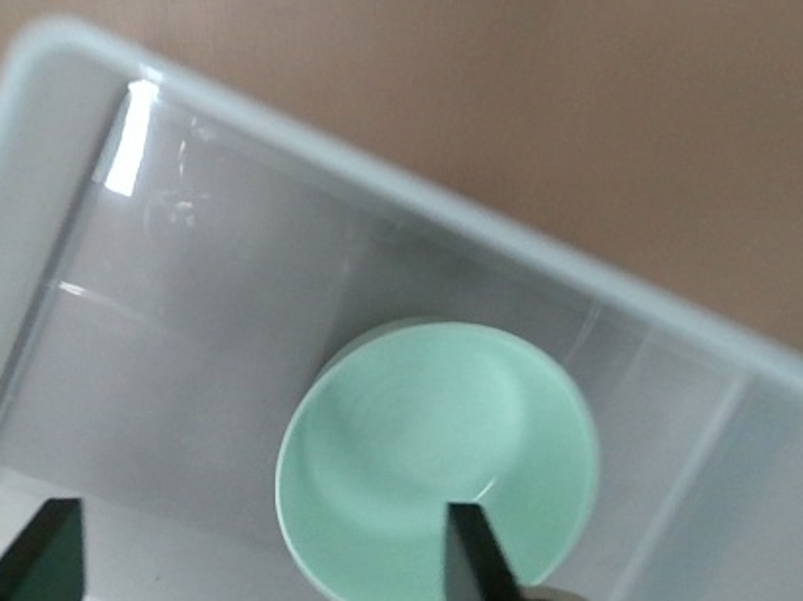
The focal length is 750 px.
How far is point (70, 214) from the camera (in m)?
0.29
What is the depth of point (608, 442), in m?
0.33
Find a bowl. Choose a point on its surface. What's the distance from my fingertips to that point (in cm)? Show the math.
Where the fingertips would meet: at (265, 527), depth ≈ 16.4 cm
Bowl: at (439, 472), depth ≈ 32.3 cm
Ahead = object depth - fingertip depth = 32.3 - 16.4 = 15.9 cm
Right of the fingertips ≈ 6.5 cm
Down from the fingertips ≈ 3.6 cm
Distance = sqrt(ahead^2 + right^2 + down^2) = sqrt(15.9^2 + 6.5^2 + 3.6^2) = 17.6 cm
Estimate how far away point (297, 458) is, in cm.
30.6
